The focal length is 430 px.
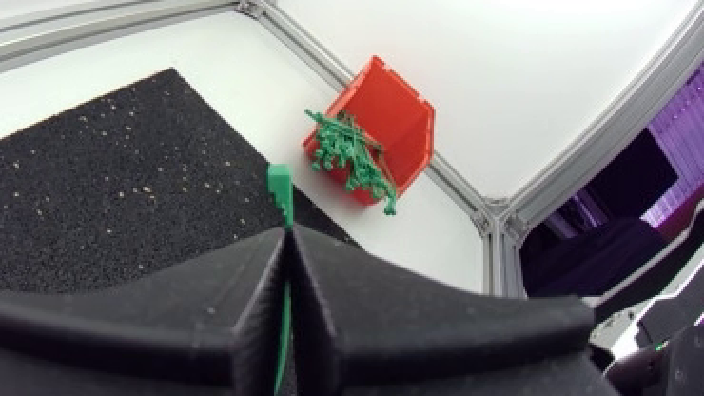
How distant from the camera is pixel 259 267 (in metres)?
0.074

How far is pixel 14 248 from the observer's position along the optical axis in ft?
0.793

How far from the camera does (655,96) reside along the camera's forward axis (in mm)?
691

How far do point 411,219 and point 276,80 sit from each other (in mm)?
321

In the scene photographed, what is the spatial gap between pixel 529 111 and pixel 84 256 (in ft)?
2.576

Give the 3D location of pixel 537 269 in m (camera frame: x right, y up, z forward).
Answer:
(0.534, -0.220, 1.156)

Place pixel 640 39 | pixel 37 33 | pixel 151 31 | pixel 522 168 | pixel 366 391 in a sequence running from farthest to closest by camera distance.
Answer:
pixel 522 168
pixel 640 39
pixel 151 31
pixel 37 33
pixel 366 391

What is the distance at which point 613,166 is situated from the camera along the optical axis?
173.6 centimetres

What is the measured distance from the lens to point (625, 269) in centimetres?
101.0

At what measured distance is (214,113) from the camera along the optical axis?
0.501 metres

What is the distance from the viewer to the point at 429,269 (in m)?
0.650

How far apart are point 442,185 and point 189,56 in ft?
1.814

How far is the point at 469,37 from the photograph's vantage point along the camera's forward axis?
29.65 inches

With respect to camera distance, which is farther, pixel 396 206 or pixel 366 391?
pixel 396 206

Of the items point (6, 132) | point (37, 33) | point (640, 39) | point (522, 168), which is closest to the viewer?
point (6, 132)

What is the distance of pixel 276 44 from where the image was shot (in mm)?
777

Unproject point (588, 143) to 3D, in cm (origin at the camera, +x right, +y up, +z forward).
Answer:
(47.5, 8.6, 76.5)

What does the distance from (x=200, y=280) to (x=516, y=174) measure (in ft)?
2.908

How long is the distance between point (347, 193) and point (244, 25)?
1.257ft

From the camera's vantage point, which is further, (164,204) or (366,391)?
(164,204)

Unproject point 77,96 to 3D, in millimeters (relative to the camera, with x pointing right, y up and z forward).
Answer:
(-285, 98, 374)

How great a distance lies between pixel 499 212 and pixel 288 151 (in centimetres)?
50.4

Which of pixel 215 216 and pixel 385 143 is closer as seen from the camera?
pixel 215 216
